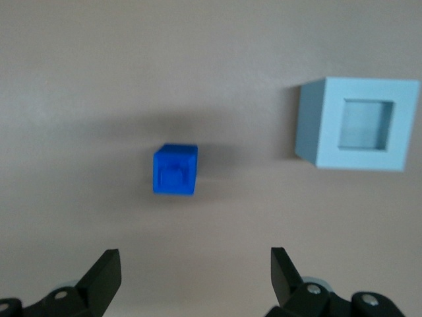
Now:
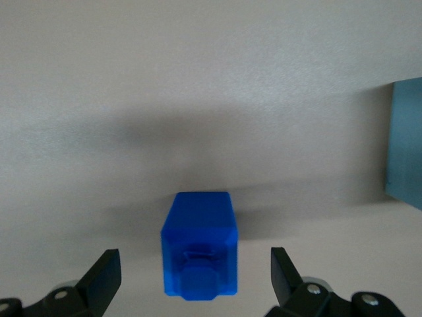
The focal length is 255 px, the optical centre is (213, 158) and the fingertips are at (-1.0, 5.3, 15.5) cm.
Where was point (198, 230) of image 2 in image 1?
[174, 155]
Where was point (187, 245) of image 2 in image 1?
[167, 162]
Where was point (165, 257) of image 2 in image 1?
[155, 167]
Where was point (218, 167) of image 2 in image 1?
[192, 129]
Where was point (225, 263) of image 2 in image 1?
[187, 173]
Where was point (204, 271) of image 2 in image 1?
[175, 173]
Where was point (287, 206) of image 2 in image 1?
[233, 158]
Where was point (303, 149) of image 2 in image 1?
[245, 121]
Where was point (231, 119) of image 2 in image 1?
[202, 100]
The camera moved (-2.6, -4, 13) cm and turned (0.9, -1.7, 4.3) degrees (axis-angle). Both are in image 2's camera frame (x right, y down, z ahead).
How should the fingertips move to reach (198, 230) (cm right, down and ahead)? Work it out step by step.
Same point in image 1: (174, 155)
Lens distortion: small
Without the rotation = (174, 155) rotated by (-0.9, 1.7, -4.3) degrees = (182, 162)
Shift in y = 162 - 230 = -68 px
Pixels from centre = 162 - 158 = 4 px
Depth = (focal length * move down - pixels from centre * move ahead) / shift = (255 * (-4) - 4 * 13) / (-68) = (-1020 - 52) / (-68) = -1072 / (-68) = 15.8 cm
Right of the camera = (x - centre x) * depth / focal length = (198 - 213) * 15.8 / 255 = -0.9 cm
Down from the camera = (y - centre y) * depth / focal length = (230 - 158) * 15.8 / 255 = 4.5 cm
From the fingertips = (right, down, depth) - fingertips = (-0.9, 4.5, 15.8) - (-1.0, 5.3, 15.5) = (0.1, -0.8, 0.3) cm
Is that point where the fingertips would close? yes
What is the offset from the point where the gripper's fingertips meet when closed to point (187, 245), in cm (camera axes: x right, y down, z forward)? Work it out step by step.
Same point in image 1: (167, 162)
Lens distortion: small
Without the rotation = (167, 162) rotated by (-0.9, 1.7, -4.3) degrees = (175, 169)
Shift in y = 169 - 245 = -76 px
Pixels from centre = 169 - 158 = 11 px
Depth = (focal length * move down - pixels from centre * move ahead) / shift = (255 * (-4) - 11 * 13) / (-76) = (-1020 - 143) / (-76) = -1163 / (-76) = 15.3 cm
Right of the camera = (x - centre x) * depth / focal length = (187 - 213) * 15.3 / 255 = -1.6 cm
Down from the camera = (y - centre y) * depth / focal length = (245 - 158) * 15.3 / 255 = 5.2 cm
From the fingertips = (right, down, depth) - fingertips = (-1.6, 5.2, 15.3) - (-1.0, 5.3, 15.5) = (-0.6, -0.1, -0.2) cm
Is that point where the fingertips would close? yes
